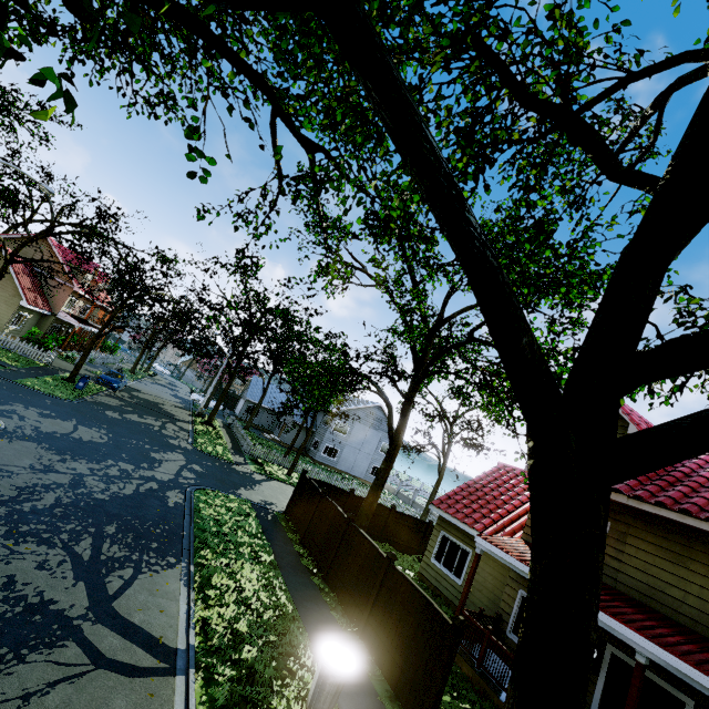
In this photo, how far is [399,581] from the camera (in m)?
9.32

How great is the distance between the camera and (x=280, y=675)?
7.03m

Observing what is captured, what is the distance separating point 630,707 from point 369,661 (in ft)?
17.7

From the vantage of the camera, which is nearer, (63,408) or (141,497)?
(141,497)

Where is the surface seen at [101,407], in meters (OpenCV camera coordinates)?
(-15.87, 3.30, 22.22)

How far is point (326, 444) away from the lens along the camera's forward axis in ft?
136

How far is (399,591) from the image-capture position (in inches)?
361

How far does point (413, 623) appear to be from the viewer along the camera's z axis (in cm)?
836

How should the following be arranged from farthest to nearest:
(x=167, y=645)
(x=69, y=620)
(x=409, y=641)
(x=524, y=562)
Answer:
(x=524, y=562) > (x=409, y=641) > (x=167, y=645) > (x=69, y=620)

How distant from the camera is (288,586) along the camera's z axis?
34.7ft

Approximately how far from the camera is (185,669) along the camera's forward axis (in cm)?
630

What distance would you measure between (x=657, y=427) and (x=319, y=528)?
13099 mm

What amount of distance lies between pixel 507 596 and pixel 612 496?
15.7 ft

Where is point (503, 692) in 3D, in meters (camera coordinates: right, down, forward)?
(3.82, 8.68, 9.09)

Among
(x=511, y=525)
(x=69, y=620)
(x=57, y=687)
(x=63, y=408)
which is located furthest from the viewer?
(x=63, y=408)

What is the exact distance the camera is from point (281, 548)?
1316cm

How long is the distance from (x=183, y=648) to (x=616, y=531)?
11208mm

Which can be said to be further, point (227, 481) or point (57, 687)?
point (227, 481)

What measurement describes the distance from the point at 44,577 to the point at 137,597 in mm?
1747

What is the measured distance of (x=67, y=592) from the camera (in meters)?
6.75

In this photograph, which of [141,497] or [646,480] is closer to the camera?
[646,480]

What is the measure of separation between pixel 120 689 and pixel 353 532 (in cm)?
752

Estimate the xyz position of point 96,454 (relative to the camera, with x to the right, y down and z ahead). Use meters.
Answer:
(-10.29, 4.01, 14.16)
